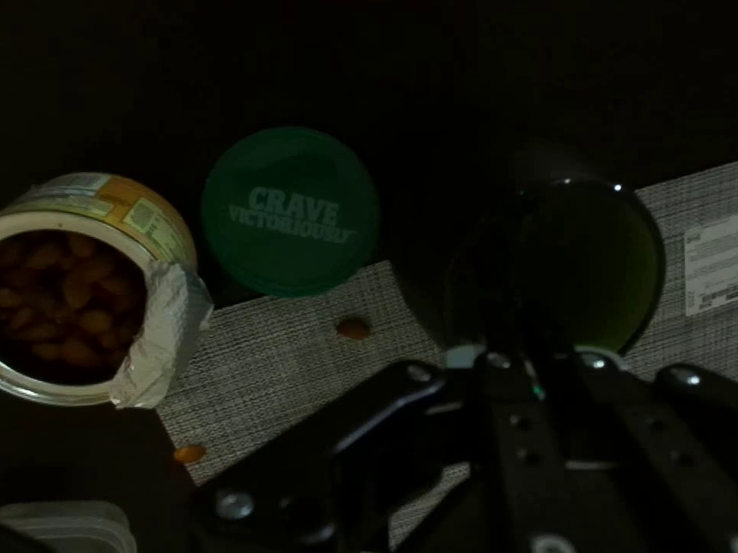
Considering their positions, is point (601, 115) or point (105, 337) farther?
point (601, 115)

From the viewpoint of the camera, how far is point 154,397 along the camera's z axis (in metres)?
0.25

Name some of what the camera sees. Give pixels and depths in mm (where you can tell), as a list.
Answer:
- can [54, 307]: 250 mm
- spoon [534, 379]
- green lid [289, 211]: 280 mm

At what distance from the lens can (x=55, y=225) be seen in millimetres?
217

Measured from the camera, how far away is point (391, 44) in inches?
10.24

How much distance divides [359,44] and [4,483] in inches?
11.94

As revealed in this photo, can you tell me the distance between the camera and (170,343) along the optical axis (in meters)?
0.24

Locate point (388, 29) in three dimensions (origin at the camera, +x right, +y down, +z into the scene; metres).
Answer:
(0.009, -0.113, 0.257)

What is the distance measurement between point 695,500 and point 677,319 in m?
0.31

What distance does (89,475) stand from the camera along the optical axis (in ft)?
1.09

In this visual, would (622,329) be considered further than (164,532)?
Yes

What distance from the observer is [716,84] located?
0.29 metres

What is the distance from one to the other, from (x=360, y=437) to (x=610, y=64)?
0.839 ft

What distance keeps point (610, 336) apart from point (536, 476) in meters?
0.16

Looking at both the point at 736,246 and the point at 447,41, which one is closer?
the point at 447,41

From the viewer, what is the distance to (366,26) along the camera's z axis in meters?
0.26

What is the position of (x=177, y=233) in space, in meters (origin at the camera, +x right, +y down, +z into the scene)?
(-0.086, -0.019, 0.260)

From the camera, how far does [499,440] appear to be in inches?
3.58
